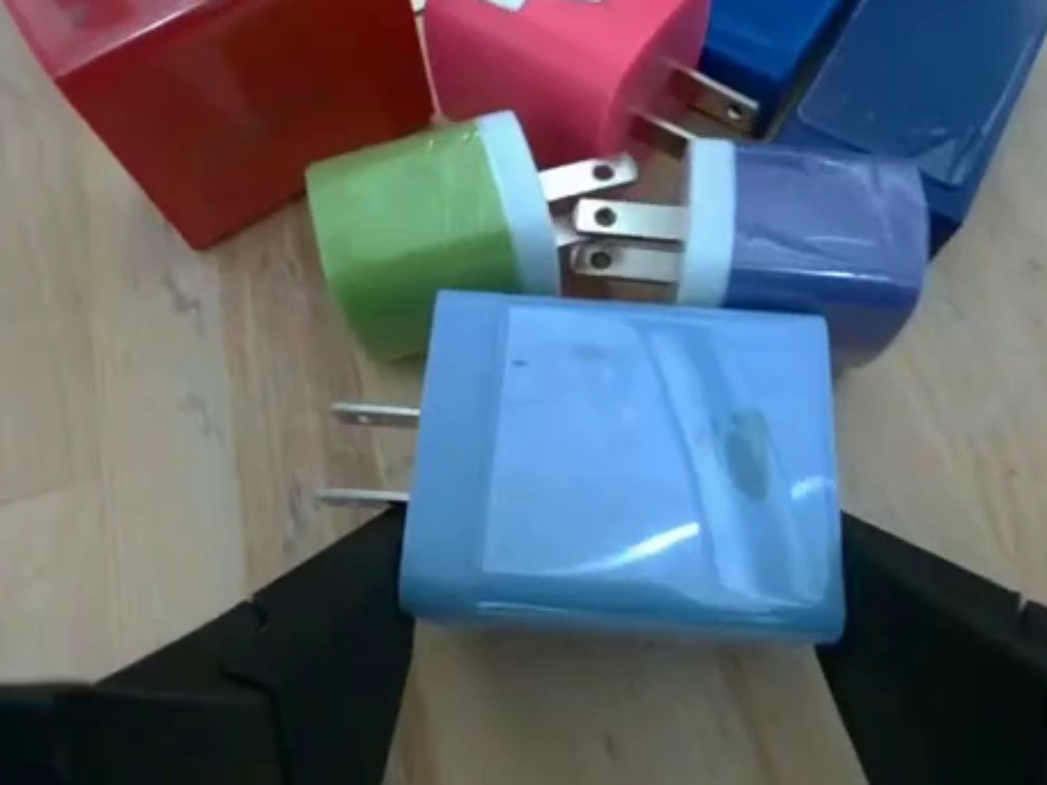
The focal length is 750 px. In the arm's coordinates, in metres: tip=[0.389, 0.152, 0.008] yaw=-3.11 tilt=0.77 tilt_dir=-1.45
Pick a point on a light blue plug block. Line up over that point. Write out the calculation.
Light blue plug block: pixel (623, 462)
Spot straight below the gripper: (606, 536)
Gap right in the picture ≈ 0.002 m
Gap up in the picture ≈ 0.004 m
Picture right, in the arm's axes = (cos(yaw), sin(yaw)) = (cos(-3.11), sin(-3.11)) = (-1.000, -0.032)
Picture up, in the arm's axes = (-sin(yaw), cos(yaw)) = (0.032, -1.000)
Move = gap right · picture right + gap up · picture up = 0.002 · (-1.000, -0.032) + 0.004 · (0.032, -1.000) = (-0.002, -0.004) m
New position = tip + move = (0.389, 0.152) + (-0.002, -0.004) = (0.387, 0.148) m
Length of the move = √((-0.002)² + (-0.004)²) = 0.004 m
Lined up to begin with (within 0.02 m)? 0.004 < 0.02, so yes
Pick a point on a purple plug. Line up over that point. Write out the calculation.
Purple plug: pixel (818, 223)
Spot straight below the gripper: (606, 536)
Gap right in the picture ≈ 0.030 m
Gap up in the picture ≈ 0.038 m
Picture right, in the arm's axes = (cos(yaw), sin(yaw)) = (cos(-3.11), sin(-3.11)) = (-1.000, -0.032)
Picture up, in the arm's axes = (-sin(yaw), cos(yaw)) = (0.032, -1.000)
Move = gap right · picture right + gap up · picture up = 0.030 · (-1.000, -0.032) + 0.038 · (0.032, -1.000) = (-0.029, -0.039) m
New position = tip + move = (0.389, 0.152) + (-0.029, -0.039) = (0.360, 0.113) m
Length of the move = √((-0.029)² + (-0.039)²) = 0.049 m
Lined up to begin with (within 0.02 m)? 0.049 ≥ 0.02, so no
